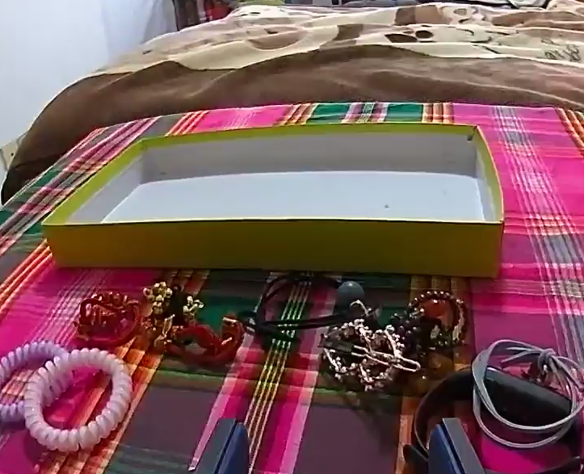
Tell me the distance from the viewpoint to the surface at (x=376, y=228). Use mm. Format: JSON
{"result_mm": 244}
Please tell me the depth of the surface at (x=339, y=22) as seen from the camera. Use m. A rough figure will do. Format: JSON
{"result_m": 1.39}
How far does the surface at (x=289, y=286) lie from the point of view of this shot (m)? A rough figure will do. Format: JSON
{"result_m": 0.26}
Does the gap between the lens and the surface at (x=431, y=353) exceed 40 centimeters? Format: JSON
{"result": false}
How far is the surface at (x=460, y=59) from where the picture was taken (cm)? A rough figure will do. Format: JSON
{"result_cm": 95}
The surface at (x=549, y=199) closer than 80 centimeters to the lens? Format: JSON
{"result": true}
